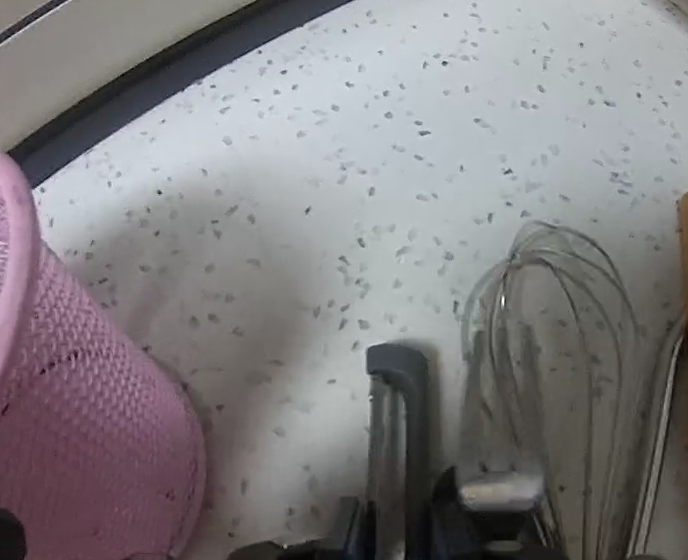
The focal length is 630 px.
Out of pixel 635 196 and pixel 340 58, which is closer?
pixel 635 196

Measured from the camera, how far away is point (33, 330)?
0.321ft

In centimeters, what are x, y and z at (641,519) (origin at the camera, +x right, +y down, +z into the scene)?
(8.3, 6.5, 15.7)

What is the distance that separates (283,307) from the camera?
201 mm

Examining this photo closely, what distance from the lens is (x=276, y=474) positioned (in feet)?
0.584

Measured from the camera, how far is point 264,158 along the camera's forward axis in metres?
0.228

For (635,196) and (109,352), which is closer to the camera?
(109,352)

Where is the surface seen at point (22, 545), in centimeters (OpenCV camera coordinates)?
(-5.6, 4.3, 9.4)

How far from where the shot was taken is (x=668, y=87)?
229mm

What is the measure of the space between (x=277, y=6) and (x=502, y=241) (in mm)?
139

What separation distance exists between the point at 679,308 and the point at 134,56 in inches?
8.42

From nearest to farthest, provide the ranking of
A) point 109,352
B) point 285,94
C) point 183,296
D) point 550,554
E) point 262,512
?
point 550,554, point 109,352, point 262,512, point 183,296, point 285,94

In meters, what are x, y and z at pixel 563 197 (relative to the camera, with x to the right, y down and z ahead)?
(0.074, -0.029, 0.210)

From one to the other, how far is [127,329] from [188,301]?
0.074 ft

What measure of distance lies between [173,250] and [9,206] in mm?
111

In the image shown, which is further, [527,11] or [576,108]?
[527,11]

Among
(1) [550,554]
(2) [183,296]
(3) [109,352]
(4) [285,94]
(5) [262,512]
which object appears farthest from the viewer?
(4) [285,94]

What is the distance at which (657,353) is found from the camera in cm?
18.2

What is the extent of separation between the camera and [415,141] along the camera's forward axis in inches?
8.86

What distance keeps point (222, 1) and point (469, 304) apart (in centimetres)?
14.9

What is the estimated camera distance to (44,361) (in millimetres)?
102

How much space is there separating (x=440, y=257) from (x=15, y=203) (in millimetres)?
134

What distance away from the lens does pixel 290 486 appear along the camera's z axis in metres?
0.176
